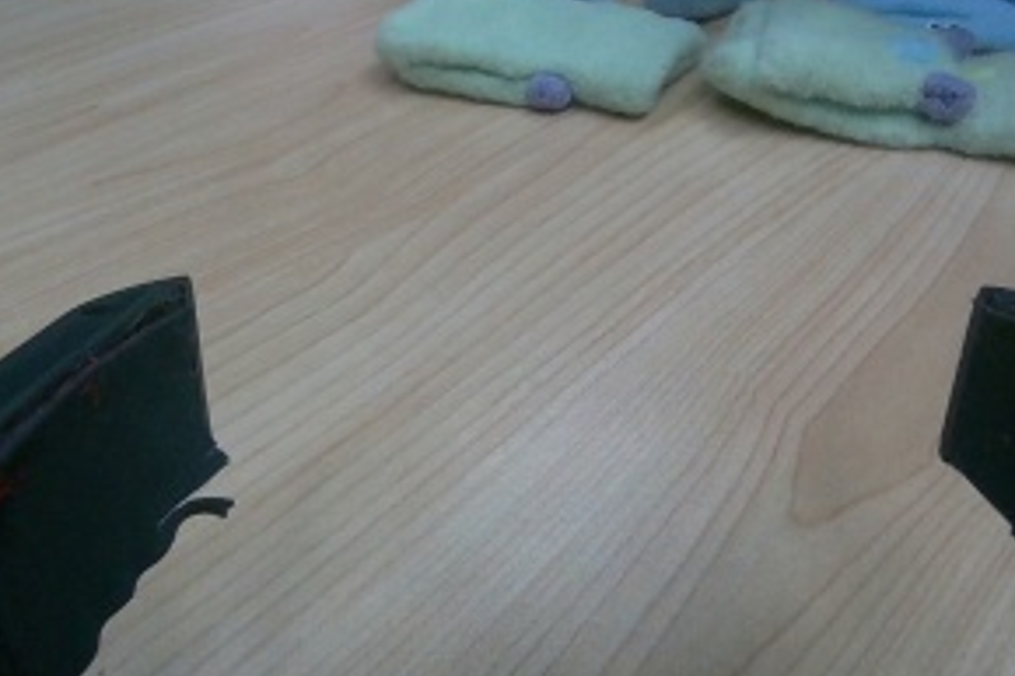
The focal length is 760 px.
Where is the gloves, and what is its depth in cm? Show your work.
Location: (533, 43)
Edge pixels: (386, 19), (678, 78)
Span in the image = √((678 - 386)² + (78 - 19)²) = 298 px
Actual span ≈ 11.0 cm
Distance from the camera = focal length · actual span / span in the image = 760 · 11.0 / 298 = 28.1 cm
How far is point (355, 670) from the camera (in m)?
0.124
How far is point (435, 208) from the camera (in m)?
0.228
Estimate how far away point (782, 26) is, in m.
0.257
